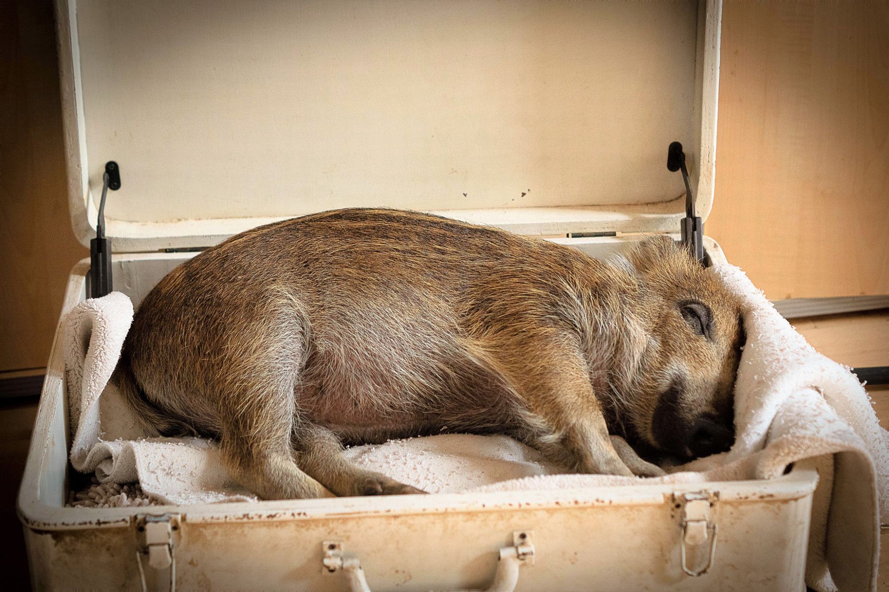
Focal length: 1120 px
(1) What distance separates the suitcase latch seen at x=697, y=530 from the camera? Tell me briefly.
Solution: 31.5 inches or so.
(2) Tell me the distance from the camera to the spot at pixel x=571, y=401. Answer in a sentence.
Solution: It's roughly 38.3 inches from the lens.
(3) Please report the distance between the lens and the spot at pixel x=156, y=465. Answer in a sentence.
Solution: I'd say 38.3 inches.
